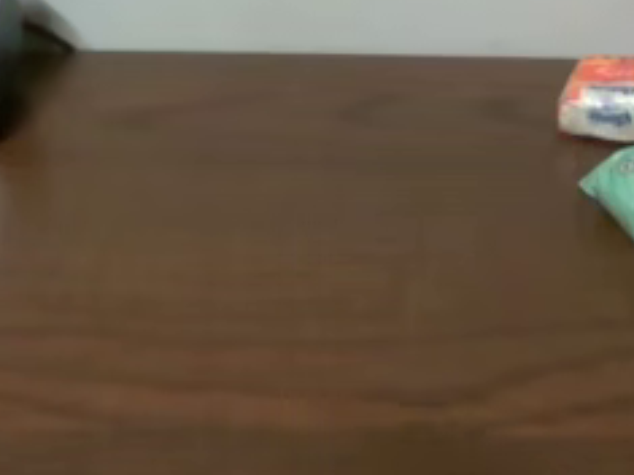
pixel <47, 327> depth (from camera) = 37.2 centimeters
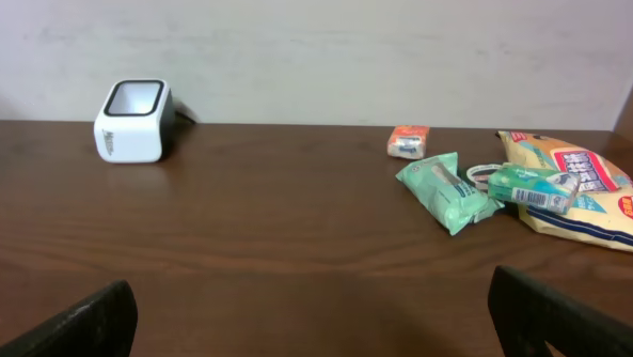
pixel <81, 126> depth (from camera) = 58.3 centimeters
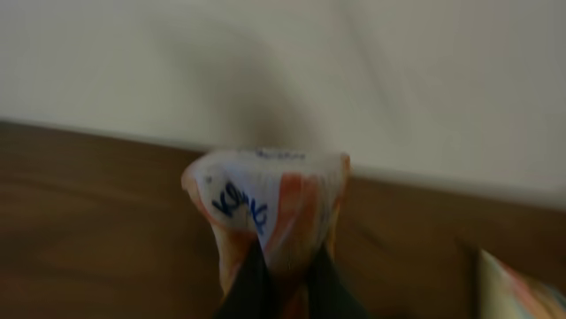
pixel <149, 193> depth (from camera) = 25.4 centimeters
